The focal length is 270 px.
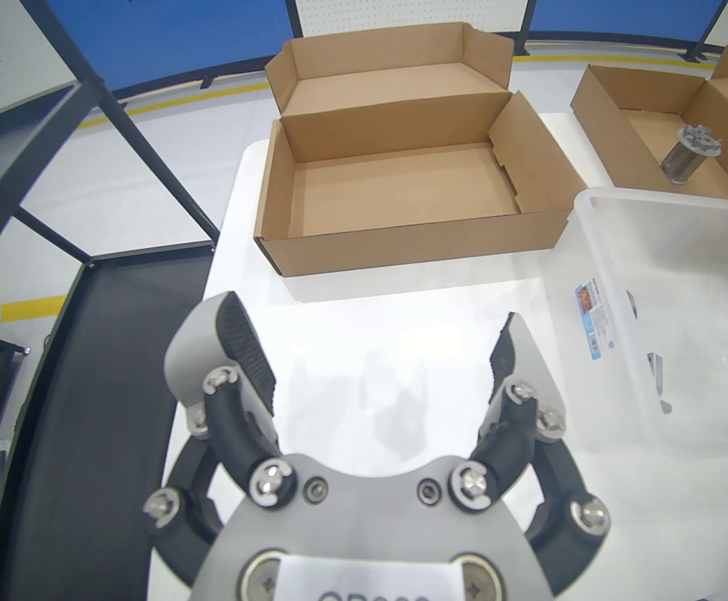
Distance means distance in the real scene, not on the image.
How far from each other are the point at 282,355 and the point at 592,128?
51.6 centimetres

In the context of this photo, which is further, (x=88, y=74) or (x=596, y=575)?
(x=88, y=74)

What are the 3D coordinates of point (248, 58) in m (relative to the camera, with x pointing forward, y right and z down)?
(1.454, -0.642, -1.386)

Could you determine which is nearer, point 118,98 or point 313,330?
point 313,330

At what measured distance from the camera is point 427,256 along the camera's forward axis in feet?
0.953

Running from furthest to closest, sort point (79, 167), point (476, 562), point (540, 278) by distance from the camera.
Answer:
point (79, 167) > point (540, 278) > point (476, 562)

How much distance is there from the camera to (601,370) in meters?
0.190

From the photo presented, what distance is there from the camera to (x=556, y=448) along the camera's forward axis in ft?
0.252

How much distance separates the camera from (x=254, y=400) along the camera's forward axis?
89 mm

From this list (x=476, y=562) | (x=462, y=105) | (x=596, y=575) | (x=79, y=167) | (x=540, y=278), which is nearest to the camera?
(x=476, y=562)

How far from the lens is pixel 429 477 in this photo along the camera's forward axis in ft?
0.204

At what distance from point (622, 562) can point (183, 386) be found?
0.316 m

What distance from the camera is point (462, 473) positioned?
0.203 ft

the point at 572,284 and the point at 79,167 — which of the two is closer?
the point at 572,284

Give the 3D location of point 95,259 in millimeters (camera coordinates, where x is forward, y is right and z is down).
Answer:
(587, -608, -99)

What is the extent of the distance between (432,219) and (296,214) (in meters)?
0.171

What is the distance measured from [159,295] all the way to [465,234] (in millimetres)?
597

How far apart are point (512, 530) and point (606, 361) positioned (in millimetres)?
193

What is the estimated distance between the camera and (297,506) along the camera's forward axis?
59 mm

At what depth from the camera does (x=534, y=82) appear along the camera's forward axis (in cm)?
137.6

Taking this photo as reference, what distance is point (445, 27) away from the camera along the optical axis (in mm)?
429

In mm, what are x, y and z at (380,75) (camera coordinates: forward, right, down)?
(433, 32, -375)

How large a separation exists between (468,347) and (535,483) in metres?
0.117
